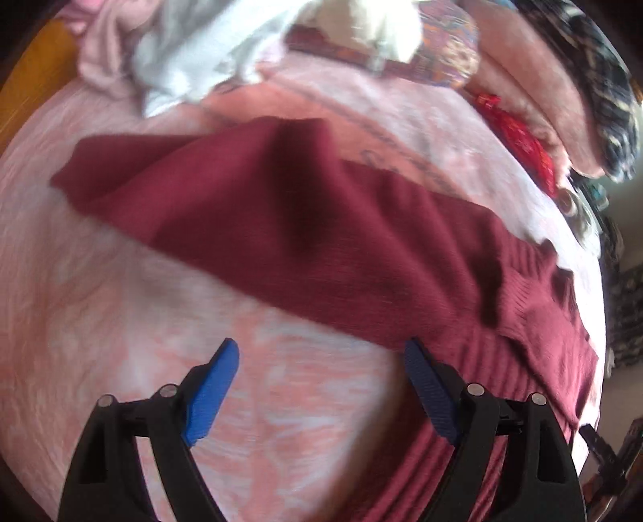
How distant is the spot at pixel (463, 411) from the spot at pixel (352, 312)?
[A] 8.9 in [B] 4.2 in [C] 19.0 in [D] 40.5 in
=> [B] 4.2 in
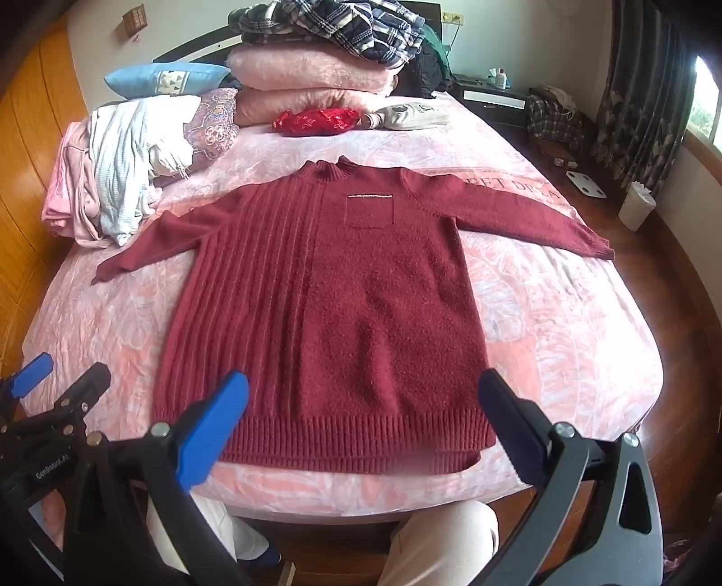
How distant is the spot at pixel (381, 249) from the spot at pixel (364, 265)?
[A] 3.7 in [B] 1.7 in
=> [B] 1.7 in
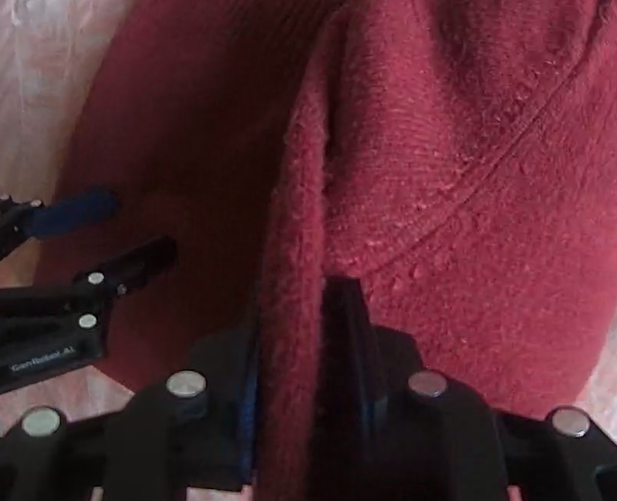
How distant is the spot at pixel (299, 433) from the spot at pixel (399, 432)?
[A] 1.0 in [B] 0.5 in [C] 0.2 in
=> [A] 1.0 in
